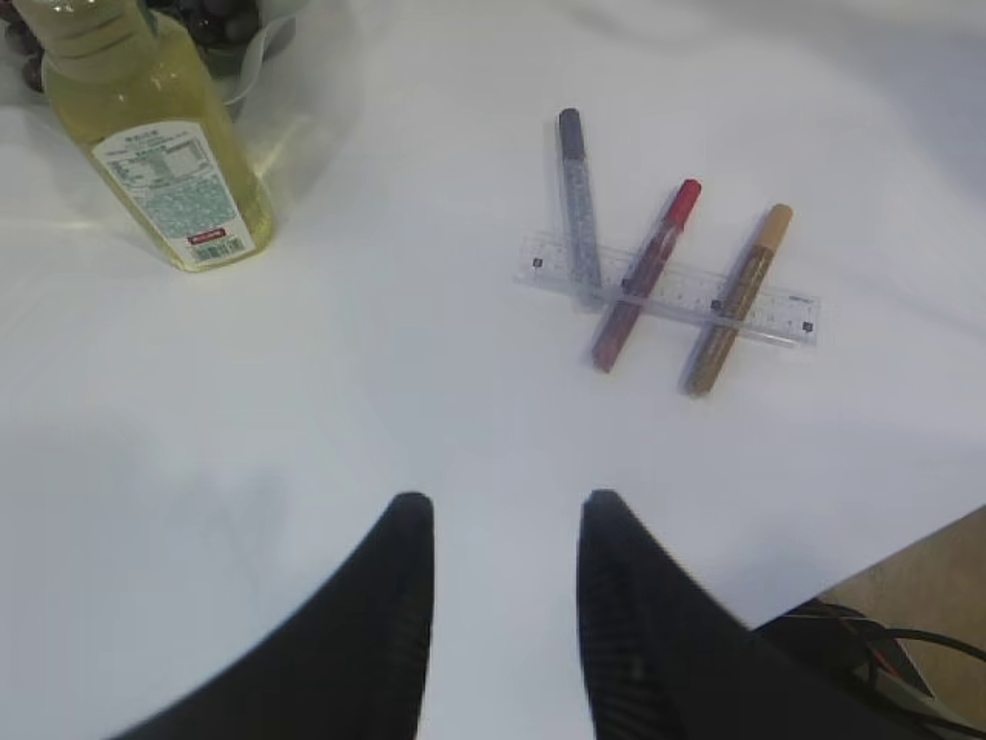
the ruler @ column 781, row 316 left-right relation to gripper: right
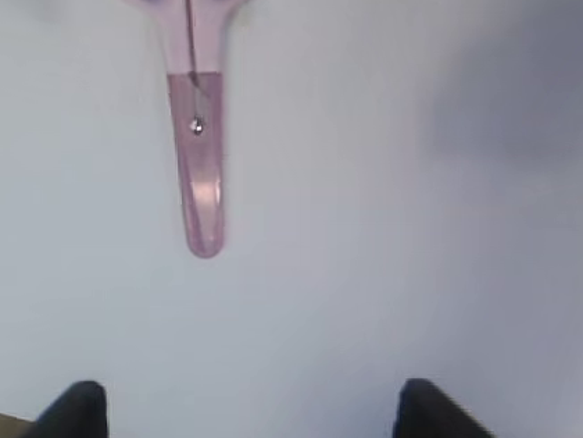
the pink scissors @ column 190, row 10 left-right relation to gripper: left
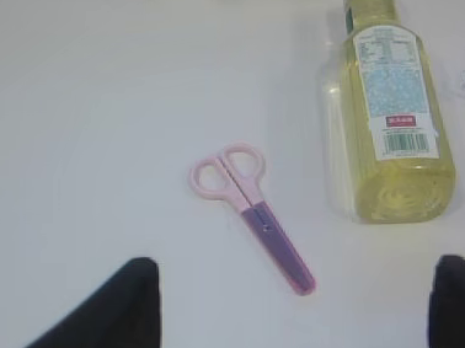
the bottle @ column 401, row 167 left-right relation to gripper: right
